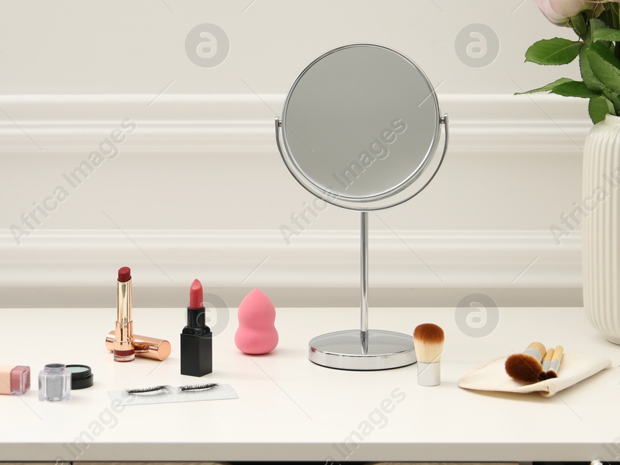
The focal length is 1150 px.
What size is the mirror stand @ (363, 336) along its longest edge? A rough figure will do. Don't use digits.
six inches
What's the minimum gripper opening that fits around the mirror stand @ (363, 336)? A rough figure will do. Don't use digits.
four inches
